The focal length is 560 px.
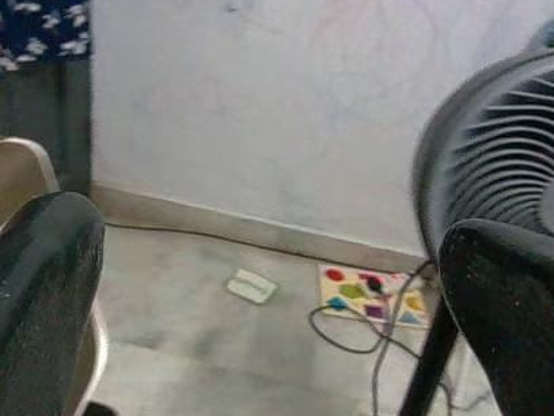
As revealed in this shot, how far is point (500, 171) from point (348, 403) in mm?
714

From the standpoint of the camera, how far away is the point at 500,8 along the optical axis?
1.172 meters

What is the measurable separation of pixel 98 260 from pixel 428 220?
449 millimetres

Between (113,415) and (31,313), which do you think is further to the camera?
(113,415)

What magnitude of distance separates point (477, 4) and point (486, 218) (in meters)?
0.818

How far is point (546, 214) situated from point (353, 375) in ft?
2.405

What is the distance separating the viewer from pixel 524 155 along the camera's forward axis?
0.496 meters

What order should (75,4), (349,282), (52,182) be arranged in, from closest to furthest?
(52,182) < (75,4) < (349,282)

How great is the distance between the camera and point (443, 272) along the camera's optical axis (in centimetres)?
10.5

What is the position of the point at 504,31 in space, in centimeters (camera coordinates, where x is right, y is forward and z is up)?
(47.8, 119.2, 37.1)

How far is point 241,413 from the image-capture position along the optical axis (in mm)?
1016

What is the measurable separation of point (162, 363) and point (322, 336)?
14.02 inches

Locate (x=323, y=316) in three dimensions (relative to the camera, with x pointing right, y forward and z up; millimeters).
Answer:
(105, 1284, -248)

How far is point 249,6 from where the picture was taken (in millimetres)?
1225

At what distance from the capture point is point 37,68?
1.110 meters

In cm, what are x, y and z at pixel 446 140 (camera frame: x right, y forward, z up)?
(14.6, 49.2, 5.8)

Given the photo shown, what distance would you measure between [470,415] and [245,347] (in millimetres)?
463

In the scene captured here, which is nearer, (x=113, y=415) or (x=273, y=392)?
(x=113, y=415)

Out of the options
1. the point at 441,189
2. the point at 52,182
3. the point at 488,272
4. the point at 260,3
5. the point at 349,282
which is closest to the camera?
the point at 488,272

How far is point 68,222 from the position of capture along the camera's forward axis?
8.3 centimetres

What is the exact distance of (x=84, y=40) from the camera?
3.518ft

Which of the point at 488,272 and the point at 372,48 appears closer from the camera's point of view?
the point at 488,272

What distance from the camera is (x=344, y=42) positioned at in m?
1.237
